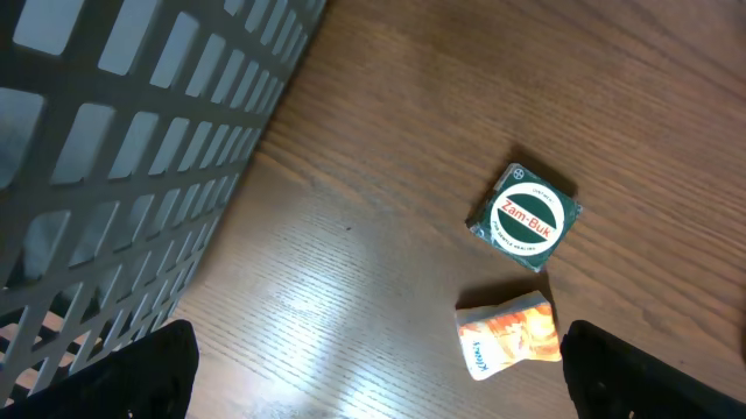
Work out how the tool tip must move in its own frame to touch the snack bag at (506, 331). right by 100 mm, down by 138 mm, forward by 148 mm
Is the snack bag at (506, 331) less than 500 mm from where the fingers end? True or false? true
